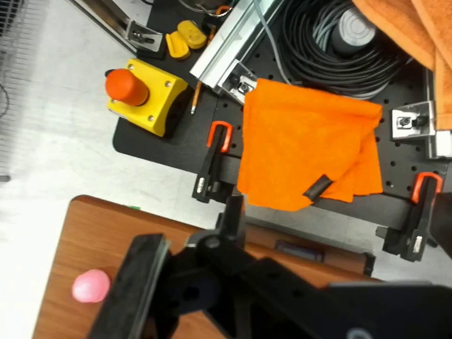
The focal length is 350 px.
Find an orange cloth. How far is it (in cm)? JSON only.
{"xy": [308, 126], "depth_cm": 42.2}
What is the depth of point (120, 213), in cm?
48.1
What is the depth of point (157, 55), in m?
0.49
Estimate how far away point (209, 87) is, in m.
0.44
